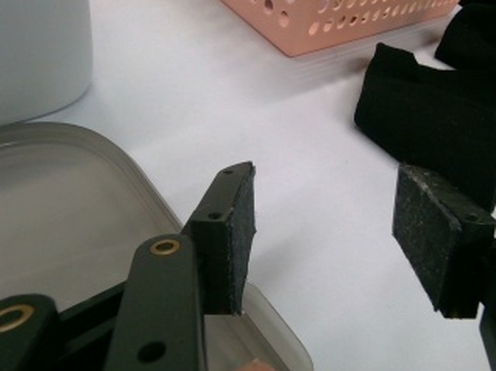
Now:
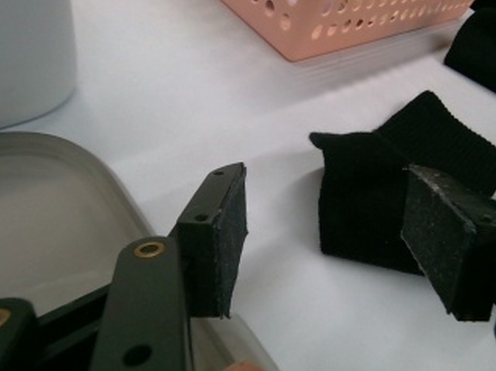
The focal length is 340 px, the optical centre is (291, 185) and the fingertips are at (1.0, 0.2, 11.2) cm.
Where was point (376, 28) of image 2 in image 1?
[369, 25]
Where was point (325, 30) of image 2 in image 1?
[321, 27]
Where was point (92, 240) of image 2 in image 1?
[119, 222]
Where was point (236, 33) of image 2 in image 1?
[236, 31]
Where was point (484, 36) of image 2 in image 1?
[471, 30]
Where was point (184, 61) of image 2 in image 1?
[189, 57]
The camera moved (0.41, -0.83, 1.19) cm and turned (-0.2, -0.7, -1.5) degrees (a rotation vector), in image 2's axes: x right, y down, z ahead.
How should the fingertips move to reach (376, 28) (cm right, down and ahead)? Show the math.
In image 1: (369, 25)
Lens distortion: small
With the camera's turn undone = (369, 25) rotated by (0.2, 0.7, 1.5) degrees = (378, 25)
Shift in y = 25 − 28 = -3 px, too small to triangulate
Depth ≈ 25.7 cm
Right of the camera ≈ 6.5 cm
Down from the camera ≈ -12.0 cm
From the fingertips = (right, down, depth) − fingertips = (6.5, -12.0, 25.7) − (1.0, 0.2, 11.2) = (5.5, -12.2, 14.5) cm
Would the fingertips close on that exact spot? no
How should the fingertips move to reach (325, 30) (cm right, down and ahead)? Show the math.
In image 1: (321, 27)
Lens distortion: small
With the camera's turn undone = (321, 27) rotated by (0.2, 0.7, 1.5) degrees = (329, 26)
Shift in x = 329 − 325 = 4 px, too small to triangulate
Depth ≈ 21.3 cm
Right of the camera = (x − centre x) × depth ÷ focal length = (325 − 291) × 21.3 ÷ 340 = 2.1 cm
Down from the camera = (y − centre y) × depth ÷ focal length = (30 − 185) × 21.3 ÷ 340 = -9.7 cm
From the fingertips = (right, down, depth) − fingertips = (2.1, -9.7, 21.3) − (1.0, 0.2, 11.2) = (1.1, -9.9, 10.1) cm
Would the fingertips close on that exact spot? no
